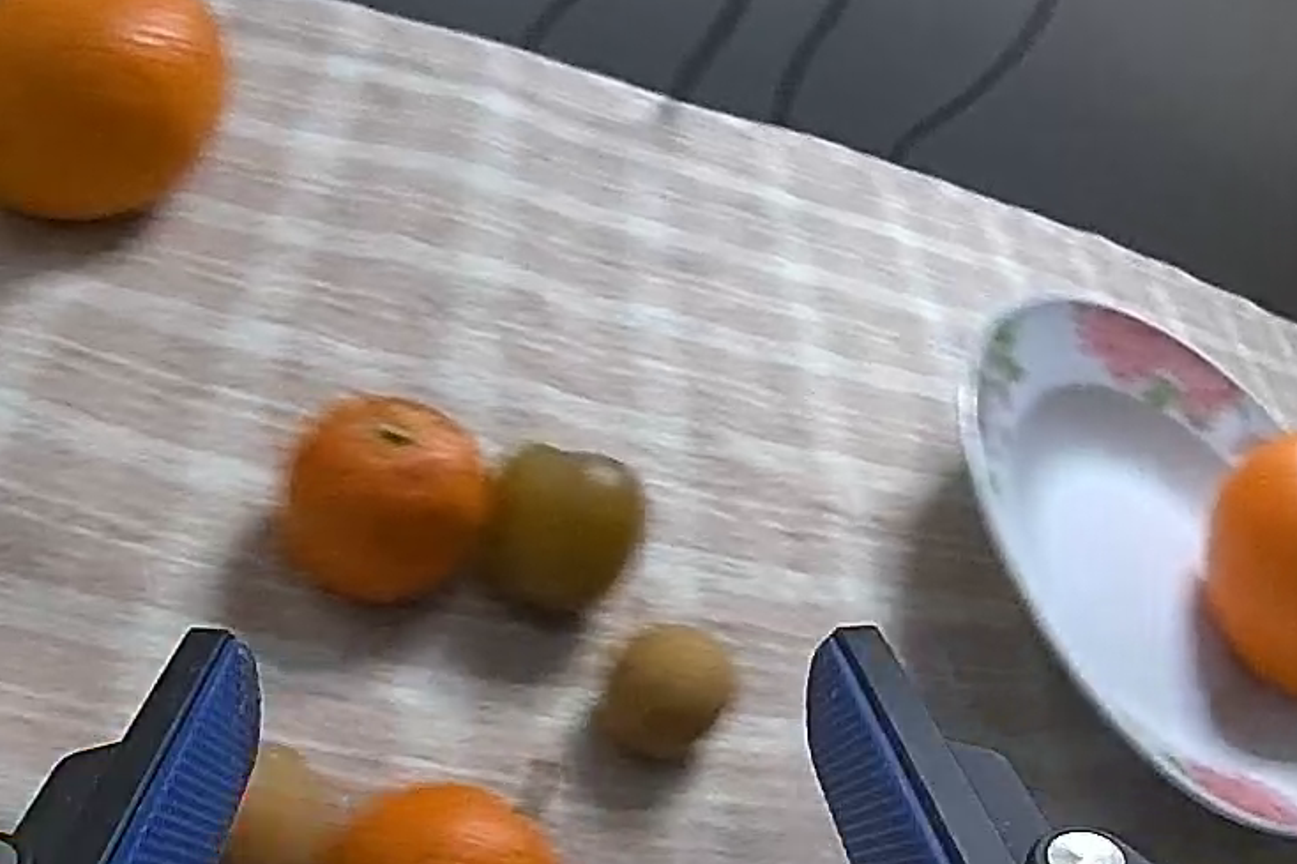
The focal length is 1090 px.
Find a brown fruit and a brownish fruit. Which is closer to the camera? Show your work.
Brown fruit: at (663, 691), depth ~ 18.5 cm
Brownish fruit: at (280, 811), depth ~ 14.2 cm
Compare the depths: 14.2 < 18.5
Closer to the camera: brownish fruit
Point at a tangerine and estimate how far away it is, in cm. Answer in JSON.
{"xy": [386, 497], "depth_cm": 18.7}
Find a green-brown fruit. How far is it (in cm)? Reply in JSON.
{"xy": [562, 529], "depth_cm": 20.1}
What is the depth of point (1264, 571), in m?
0.236
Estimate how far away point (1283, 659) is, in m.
0.231
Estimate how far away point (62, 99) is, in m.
0.212
